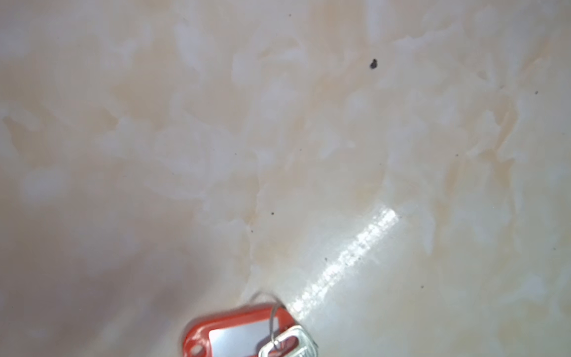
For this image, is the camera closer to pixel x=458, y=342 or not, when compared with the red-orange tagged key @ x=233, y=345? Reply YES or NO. NO
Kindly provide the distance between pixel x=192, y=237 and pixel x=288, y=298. It's about 49 mm.
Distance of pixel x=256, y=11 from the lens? I'd say 140 mm.
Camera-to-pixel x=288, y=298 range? Approximately 145 mm.
